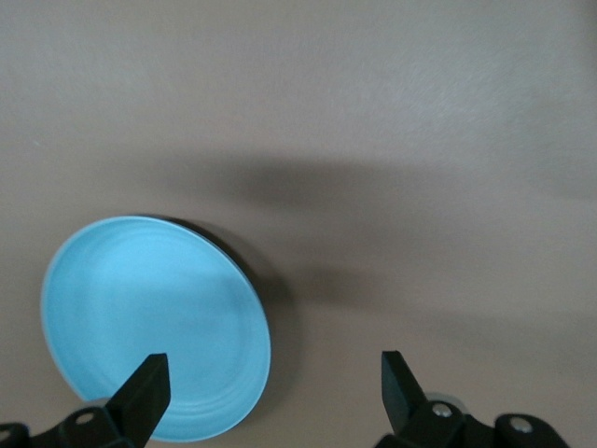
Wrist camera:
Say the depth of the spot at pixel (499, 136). 9.2 inches
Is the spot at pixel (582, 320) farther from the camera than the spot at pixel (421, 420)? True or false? true
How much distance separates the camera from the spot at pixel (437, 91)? 9.3 inches
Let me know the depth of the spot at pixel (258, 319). 11.5 inches
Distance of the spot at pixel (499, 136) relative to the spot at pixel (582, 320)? 5.6 inches
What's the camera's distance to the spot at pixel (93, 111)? 11.1 inches
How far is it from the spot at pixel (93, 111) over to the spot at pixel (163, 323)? 7.2 inches
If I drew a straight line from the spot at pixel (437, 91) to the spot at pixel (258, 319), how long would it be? 8.4 inches
